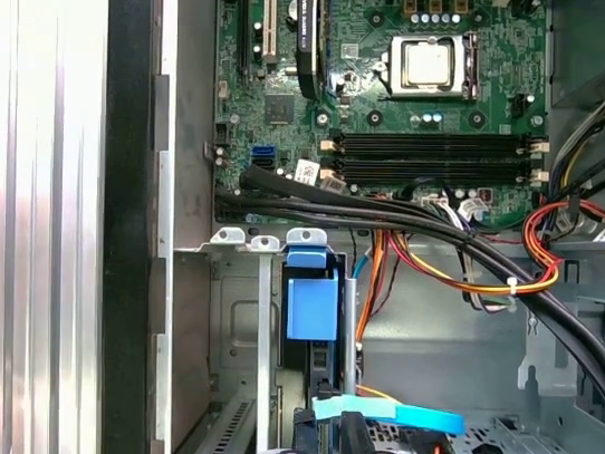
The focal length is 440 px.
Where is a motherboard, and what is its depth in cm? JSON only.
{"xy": [361, 87], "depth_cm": 33.0}
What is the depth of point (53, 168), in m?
0.36
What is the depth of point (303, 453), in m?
0.12
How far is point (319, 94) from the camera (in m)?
0.31
